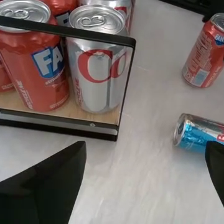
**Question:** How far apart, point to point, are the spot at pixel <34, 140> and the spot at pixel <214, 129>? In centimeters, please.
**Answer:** 25.7 centimetres

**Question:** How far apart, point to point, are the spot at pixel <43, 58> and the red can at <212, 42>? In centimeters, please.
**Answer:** 24.2 centimetres

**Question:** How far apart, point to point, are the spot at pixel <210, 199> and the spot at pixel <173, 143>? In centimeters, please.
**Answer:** 9.3 centimetres

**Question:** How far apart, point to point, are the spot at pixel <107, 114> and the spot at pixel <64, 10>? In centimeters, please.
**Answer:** 13.5 centimetres

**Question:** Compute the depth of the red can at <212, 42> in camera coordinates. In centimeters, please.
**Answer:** 29.3 centimetres

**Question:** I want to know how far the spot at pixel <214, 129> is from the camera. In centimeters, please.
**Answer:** 27.1 centimetres

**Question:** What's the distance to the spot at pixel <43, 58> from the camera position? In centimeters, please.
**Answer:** 19.8 centimetres

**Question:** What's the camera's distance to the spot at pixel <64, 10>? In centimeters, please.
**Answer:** 23.0 centimetres

